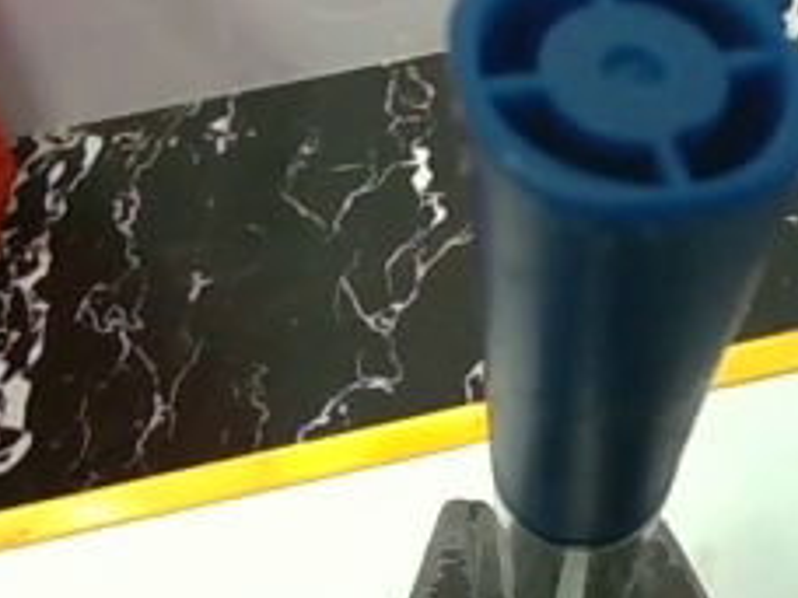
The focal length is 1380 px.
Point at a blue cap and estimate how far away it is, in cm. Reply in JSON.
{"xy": [642, 113], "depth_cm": 5.0}
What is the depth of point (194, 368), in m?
0.521
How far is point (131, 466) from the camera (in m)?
0.493
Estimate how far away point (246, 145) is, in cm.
61.3
